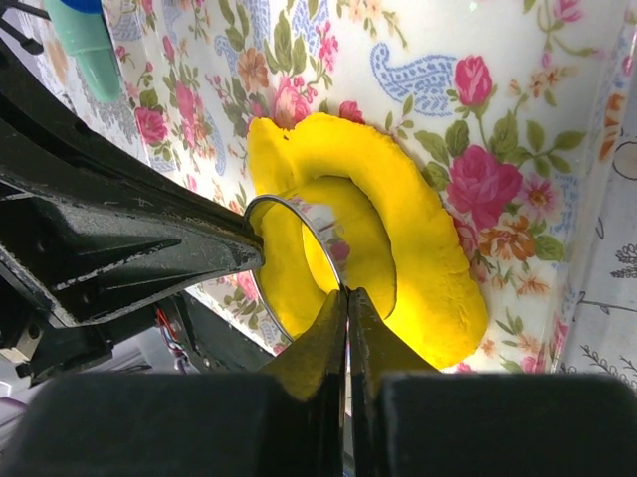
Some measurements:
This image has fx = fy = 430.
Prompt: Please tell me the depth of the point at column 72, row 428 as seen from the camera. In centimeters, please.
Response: The depth is 3.3 centimeters.

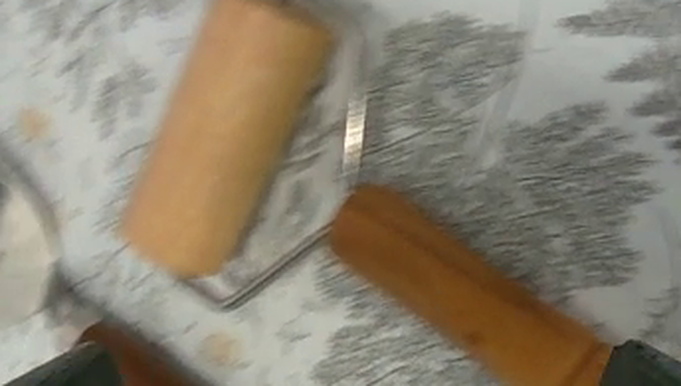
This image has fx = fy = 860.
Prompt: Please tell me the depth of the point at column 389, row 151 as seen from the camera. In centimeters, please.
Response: The depth is 28.2 centimeters.

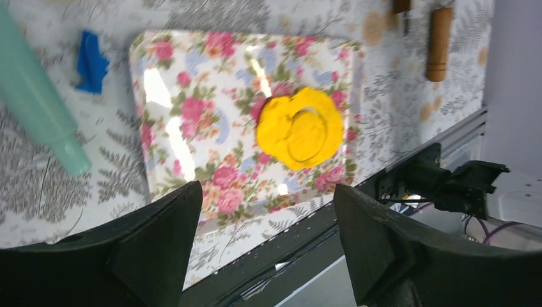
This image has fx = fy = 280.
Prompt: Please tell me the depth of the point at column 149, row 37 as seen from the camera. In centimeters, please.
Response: The depth is 24.7 centimeters.

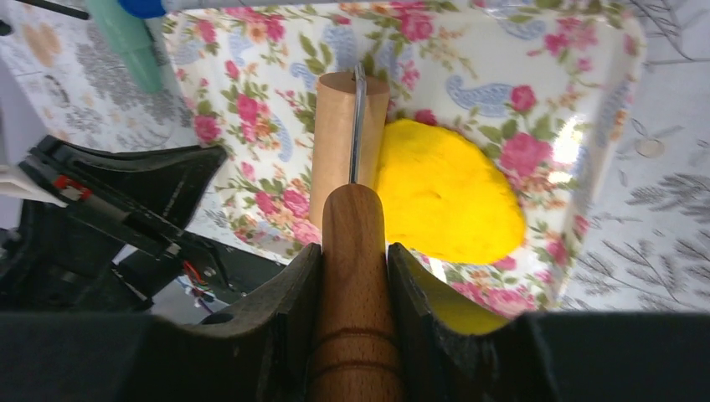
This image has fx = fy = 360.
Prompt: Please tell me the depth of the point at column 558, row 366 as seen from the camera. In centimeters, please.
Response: The depth is 3.3 centimeters.

